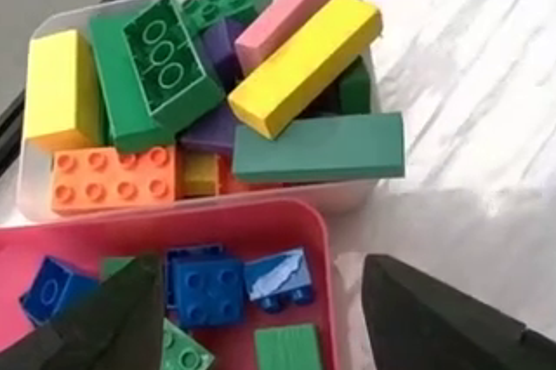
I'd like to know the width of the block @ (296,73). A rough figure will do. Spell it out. three centimetres
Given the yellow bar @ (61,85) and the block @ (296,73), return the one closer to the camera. the block
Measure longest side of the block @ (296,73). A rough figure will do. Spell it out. eight centimetres
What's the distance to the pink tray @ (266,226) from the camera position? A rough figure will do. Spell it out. twenty-seven centimetres
